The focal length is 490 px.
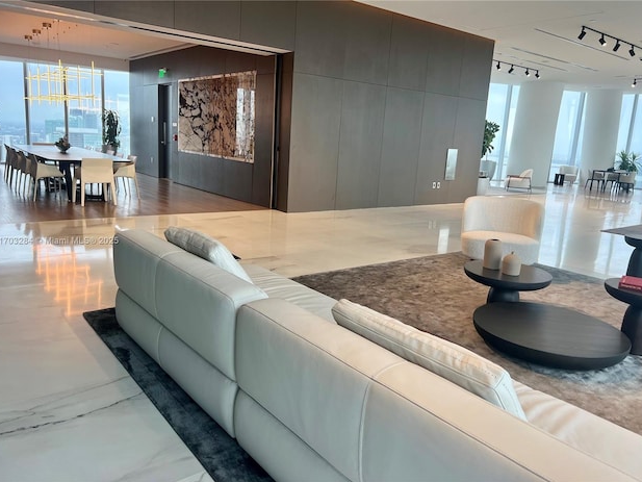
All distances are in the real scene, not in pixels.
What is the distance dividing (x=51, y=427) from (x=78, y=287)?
2166 millimetres

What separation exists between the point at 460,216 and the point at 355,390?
8661mm

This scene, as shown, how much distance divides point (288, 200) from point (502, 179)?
13.1m

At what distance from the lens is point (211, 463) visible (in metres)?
2.03

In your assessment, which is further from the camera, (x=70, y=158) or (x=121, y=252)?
(x=70, y=158)

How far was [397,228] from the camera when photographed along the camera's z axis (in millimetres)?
7862

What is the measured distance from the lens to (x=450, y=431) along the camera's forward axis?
1.17 meters

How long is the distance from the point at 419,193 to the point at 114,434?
933 cm

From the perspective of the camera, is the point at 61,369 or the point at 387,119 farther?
the point at 387,119

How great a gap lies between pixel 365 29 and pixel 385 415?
29.3 feet

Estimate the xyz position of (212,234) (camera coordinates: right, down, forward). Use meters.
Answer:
(-1.46, -0.08, 6.59)

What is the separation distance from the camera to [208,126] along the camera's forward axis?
443 inches

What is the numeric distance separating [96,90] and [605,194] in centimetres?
1644

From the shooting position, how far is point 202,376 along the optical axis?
2.27 m

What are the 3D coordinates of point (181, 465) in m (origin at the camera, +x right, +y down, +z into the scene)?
(-0.58, 0.93, 2.01)

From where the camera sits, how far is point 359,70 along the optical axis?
361 inches

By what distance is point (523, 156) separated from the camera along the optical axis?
17.0 meters

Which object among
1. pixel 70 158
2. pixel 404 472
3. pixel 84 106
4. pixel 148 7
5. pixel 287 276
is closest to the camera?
pixel 404 472

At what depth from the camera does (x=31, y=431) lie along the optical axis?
2.21 metres

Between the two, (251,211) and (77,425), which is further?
(251,211)

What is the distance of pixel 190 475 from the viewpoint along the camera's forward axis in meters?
1.96

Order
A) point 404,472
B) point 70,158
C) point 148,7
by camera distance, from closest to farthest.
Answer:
point 404,472
point 148,7
point 70,158

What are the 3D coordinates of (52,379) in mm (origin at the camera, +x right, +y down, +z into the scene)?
(-1466, 755, 2659)
